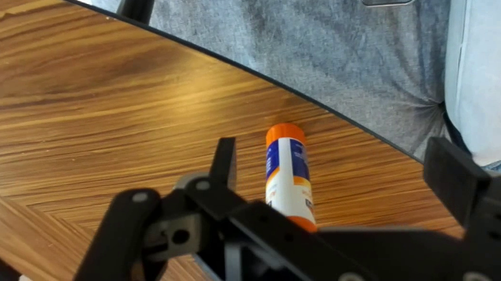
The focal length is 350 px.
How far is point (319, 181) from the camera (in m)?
0.28
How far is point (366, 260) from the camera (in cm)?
8.5
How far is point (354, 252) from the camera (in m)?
0.09
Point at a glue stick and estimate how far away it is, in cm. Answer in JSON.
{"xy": [287, 184], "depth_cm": 19.2}
